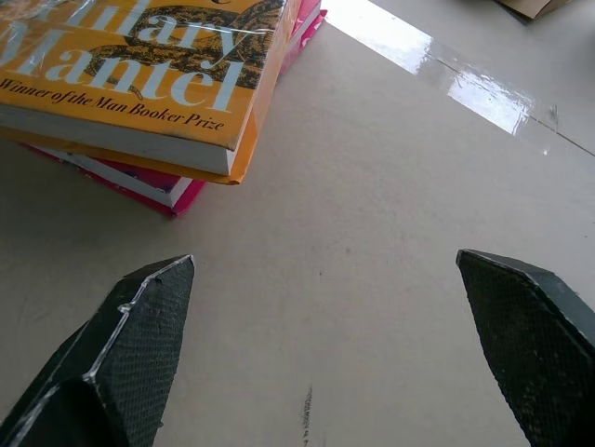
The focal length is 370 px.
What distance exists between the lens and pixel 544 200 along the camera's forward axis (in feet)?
0.73

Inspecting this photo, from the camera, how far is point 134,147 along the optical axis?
14.8 cm

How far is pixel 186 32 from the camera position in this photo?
0.553ft

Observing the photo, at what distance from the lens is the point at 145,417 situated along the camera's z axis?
0.07 metres

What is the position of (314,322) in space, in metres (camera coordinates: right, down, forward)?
(0.010, 0.046, 0.169)

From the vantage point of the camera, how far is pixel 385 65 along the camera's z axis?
0.27m

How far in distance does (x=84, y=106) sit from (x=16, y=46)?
0.05m

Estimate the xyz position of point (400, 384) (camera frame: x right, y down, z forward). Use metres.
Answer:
(0.046, 0.069, 0.156)

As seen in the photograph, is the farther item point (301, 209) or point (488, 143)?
point (488, 143)

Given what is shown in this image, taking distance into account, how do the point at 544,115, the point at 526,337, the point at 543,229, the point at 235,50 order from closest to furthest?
1. the point at 526,337
2. the point at 235,50
3. the point at 543,229
4. the point at 544,115

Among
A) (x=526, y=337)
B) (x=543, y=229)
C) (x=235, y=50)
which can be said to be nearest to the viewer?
(x=526, y=337)

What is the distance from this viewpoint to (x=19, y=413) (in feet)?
0.17

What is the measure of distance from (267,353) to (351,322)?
0.04 meters

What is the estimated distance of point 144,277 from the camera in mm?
76

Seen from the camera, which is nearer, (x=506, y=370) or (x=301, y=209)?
(x=506, y=370)

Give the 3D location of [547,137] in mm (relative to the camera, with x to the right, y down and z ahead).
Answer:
(178, -61, 255)

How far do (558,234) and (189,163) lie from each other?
207 mm

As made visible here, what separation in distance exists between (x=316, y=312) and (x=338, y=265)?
26 millimetres

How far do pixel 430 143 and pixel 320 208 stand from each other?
9.5cm

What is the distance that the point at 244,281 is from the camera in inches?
6.88

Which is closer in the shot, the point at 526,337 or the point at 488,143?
the point at 526,337

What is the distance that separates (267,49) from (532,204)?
0.588 ft

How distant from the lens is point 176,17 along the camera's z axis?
172 mm
